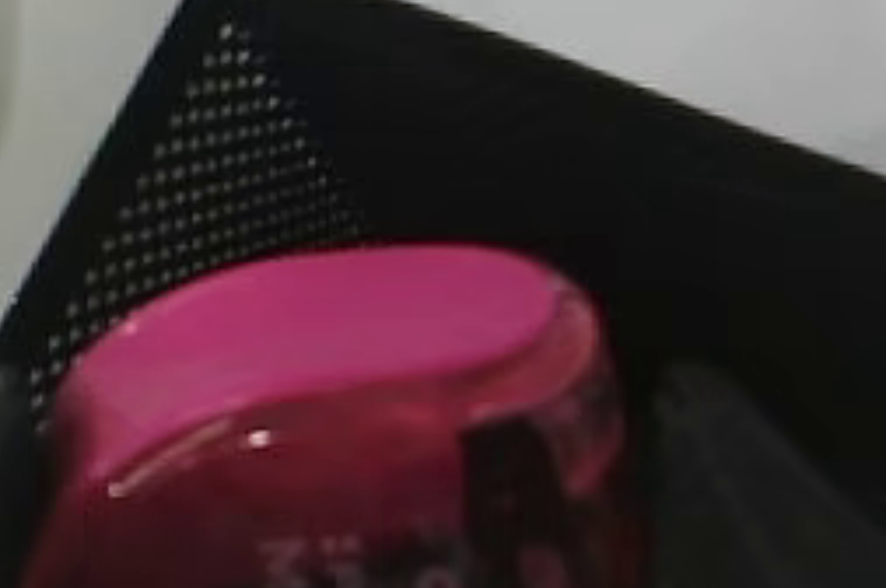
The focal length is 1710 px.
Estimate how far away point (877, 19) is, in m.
0.25
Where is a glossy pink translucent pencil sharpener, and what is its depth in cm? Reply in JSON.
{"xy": [330, 575], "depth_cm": 10.7}
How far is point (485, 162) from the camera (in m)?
0.14
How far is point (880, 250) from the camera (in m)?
0.13
